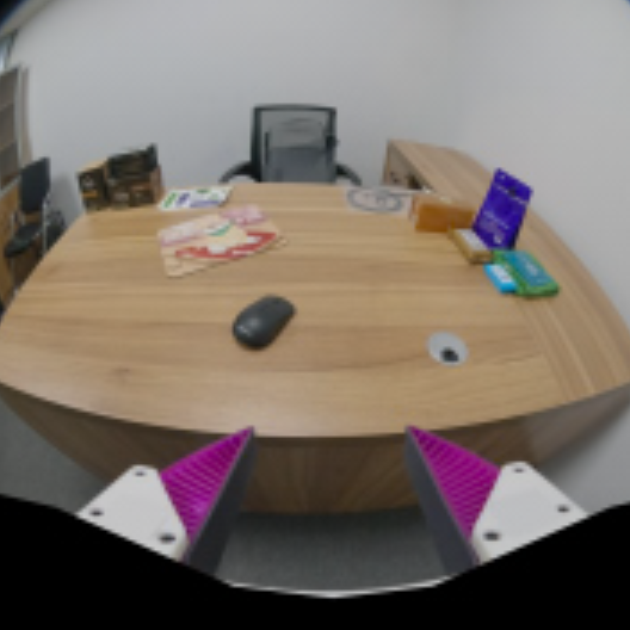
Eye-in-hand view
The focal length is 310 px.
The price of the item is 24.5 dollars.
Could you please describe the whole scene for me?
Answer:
A wooden desk stands in a room with pale walls, with a dark chair behind it and another chair off to the left. On the desk are a computer mouse, a colourful illustrated mat, some dark boxes and a group of small packages on the right. Two gripper fingers with magenta ribbed inner surfaces reach in from the bottom of the view.
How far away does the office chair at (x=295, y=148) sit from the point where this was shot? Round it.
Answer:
131 centimetres
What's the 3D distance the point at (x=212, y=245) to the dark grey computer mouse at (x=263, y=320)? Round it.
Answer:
27 centimetres
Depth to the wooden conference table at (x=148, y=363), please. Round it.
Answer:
41 centimetres
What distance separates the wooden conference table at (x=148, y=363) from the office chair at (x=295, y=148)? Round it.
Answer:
124 centimetres
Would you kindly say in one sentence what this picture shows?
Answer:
The picture shows a wooden desk with various small items on it, seen from just behind a gripper in an office-like room.
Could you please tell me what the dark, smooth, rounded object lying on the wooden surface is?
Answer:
A computer mouse
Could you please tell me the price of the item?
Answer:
24.5 dollars
